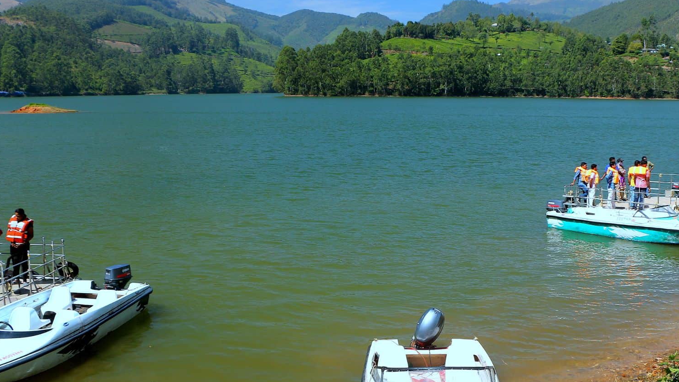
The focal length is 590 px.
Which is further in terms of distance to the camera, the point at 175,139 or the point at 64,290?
the point at 175,139

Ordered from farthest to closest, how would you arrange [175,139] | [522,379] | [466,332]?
[175,139] > [466,332] > [522,379]

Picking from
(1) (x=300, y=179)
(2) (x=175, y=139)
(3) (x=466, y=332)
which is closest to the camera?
(3) (x=466, y=332)

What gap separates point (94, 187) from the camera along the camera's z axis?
36.5 m

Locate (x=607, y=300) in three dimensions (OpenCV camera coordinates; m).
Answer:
(7.94, 3.25, 17.37)

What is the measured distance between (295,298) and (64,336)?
21.6 feet

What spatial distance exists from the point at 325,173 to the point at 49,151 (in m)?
29.5

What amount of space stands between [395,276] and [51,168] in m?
34.7

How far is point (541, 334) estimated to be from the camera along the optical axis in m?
14.9

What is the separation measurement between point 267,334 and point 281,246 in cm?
794

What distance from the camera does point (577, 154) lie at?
52173 millimetres

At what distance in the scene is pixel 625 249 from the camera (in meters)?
22.8

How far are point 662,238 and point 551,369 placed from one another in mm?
12805

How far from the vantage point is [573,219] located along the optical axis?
24691 millimetres

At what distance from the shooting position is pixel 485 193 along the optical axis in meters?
34.0

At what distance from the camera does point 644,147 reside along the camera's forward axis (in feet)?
185

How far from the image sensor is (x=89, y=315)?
13.6 meters

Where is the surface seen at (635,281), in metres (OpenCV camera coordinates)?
(9.72, 2.96, 19.25)

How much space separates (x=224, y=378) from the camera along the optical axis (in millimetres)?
12996

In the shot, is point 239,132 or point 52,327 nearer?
point 52,327

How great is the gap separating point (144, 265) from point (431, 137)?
50229mm

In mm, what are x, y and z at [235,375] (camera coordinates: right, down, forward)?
(-2294, 4066, 13131)

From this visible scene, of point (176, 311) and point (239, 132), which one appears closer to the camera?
point (176, 311)
